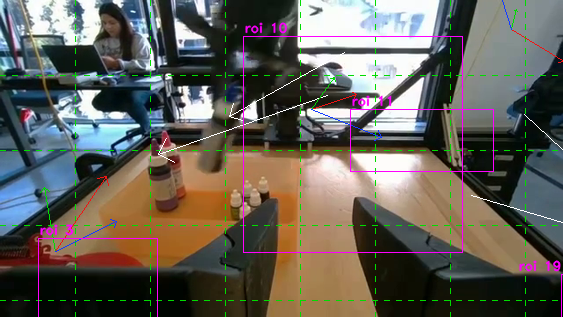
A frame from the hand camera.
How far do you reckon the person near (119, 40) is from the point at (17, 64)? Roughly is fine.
1.4 m

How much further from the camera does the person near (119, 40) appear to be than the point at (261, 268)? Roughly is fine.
2.4 m

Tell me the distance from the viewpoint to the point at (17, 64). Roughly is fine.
2.9 m

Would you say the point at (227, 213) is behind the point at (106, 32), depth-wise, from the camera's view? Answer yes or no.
No

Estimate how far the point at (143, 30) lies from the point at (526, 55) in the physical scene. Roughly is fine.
4.0 m

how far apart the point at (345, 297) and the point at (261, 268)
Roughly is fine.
0.3 m

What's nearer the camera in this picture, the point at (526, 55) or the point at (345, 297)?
The point at (345, 297)

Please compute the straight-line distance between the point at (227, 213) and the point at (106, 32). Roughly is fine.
2.7 m

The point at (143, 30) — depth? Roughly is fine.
3.1 m

